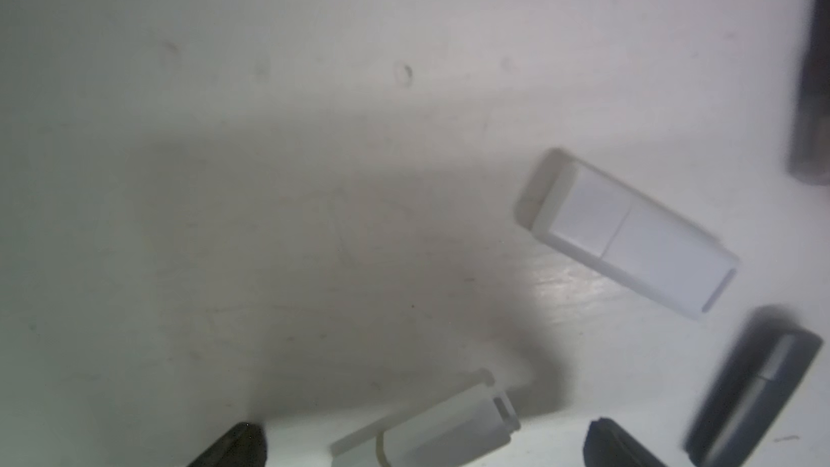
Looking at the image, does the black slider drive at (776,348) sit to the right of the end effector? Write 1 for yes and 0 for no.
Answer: 1
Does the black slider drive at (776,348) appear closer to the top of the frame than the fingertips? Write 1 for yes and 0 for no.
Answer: 1
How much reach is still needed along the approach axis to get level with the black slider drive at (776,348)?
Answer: about 12 mm
